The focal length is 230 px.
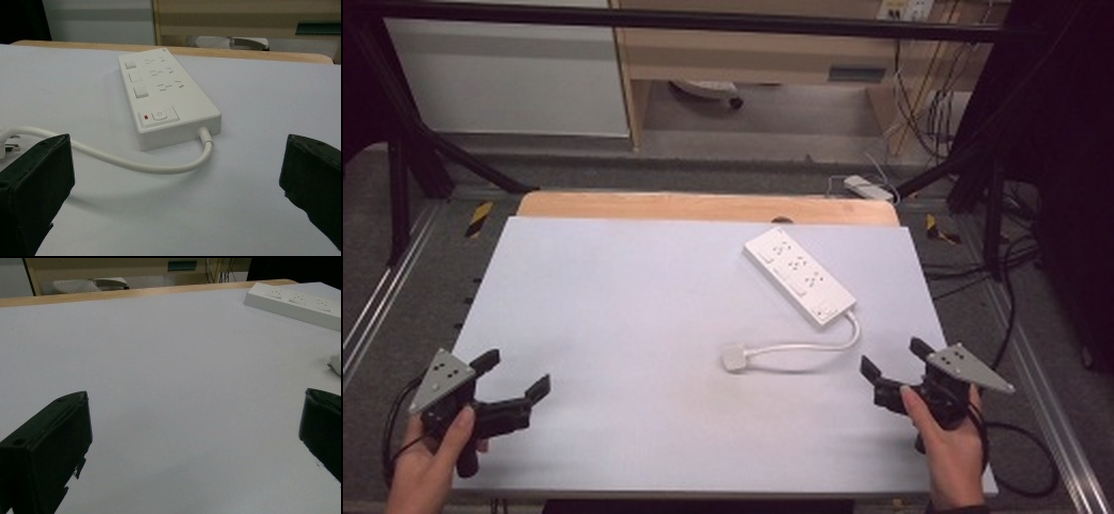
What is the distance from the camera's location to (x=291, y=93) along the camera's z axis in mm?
305

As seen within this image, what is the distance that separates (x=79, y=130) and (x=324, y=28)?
1.418 meters

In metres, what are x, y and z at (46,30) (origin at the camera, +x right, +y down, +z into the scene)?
(-0.795, -0.625, 1.422)

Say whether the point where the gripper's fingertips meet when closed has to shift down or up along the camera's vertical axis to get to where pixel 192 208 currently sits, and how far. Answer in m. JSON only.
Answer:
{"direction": "down", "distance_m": 0.054}

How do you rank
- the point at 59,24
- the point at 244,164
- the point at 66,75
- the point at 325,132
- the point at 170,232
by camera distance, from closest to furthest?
1. the point at 170,232
2. the point at 244,164
3. the point at 325,132
4. the point at 66,75
5. the point at 59,24

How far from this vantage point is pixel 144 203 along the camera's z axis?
7.35 inches

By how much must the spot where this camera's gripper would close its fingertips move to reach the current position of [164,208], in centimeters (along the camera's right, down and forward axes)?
(-0.6, 5.5, 6.9)

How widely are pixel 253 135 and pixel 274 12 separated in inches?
50.71

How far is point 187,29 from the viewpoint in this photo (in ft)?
4.835

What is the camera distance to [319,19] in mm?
1223

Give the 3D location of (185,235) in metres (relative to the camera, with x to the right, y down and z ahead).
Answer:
(0.011, 0.076, 0.165)

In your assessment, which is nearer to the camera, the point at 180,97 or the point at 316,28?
the point at 180,97

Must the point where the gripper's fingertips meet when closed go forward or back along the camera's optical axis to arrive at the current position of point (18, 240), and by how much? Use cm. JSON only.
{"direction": "back", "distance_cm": 5.4}

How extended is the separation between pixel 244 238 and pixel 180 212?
4.8cm

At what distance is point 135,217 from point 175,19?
1487mm

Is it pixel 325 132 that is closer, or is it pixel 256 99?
pixel 325 132

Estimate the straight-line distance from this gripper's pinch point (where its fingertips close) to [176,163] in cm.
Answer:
10.9

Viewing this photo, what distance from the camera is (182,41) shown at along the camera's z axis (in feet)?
5.916

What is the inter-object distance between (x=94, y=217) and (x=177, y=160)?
0.089 meters

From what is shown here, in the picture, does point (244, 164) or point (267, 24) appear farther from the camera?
point (267, 24)

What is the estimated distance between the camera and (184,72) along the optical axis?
313mm

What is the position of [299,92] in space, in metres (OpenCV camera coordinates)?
(0.164, -0.046, 0.307)

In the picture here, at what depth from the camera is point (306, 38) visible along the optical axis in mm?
1294

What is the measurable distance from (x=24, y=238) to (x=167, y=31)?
1605 millimetres

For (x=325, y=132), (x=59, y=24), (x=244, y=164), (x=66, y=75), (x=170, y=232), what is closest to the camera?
(x=170, y=232)

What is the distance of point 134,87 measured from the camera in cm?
28.7

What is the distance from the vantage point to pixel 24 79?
1.286ft
